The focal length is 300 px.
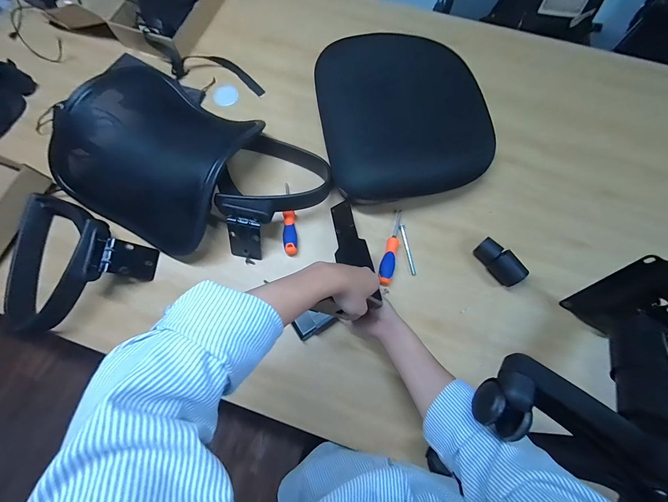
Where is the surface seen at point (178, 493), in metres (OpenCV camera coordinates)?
(-0.096, 0.150, 0.188)

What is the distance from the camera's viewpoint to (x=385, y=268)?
672 mm

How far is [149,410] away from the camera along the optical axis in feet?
0.667

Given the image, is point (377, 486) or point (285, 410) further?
point (285, 410)

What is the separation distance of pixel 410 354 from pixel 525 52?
101.6 cm

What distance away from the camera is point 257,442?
1281 mm

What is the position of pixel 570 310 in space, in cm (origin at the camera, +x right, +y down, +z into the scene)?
(51.5, 12.9, 65.7)

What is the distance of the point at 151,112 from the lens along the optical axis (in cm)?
85.8

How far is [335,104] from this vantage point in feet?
2.558

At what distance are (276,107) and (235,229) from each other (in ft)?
1.370

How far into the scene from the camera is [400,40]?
0.811m

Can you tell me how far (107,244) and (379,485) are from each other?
65.8 cm

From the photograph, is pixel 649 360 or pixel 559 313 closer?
pixel 649 360

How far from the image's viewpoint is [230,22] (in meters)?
0.954

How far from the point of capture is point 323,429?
0.606 meters

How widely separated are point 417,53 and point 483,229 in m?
0.514

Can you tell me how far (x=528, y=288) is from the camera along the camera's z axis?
68.8cm

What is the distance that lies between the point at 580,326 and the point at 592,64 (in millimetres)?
764

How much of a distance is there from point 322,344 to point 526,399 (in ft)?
1.328

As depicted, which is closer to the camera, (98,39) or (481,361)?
(481,361)

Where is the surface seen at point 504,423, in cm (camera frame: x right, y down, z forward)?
(19.5, 19.7, 34.6)

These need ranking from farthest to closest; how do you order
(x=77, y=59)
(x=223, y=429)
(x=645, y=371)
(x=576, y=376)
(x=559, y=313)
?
(x=223, y=429), (x=77, y=59), (x=559, y=313), (x=576, y=376), (x=645, y=371)

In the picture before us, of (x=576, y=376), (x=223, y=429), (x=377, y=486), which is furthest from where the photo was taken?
(x=223, y=429)
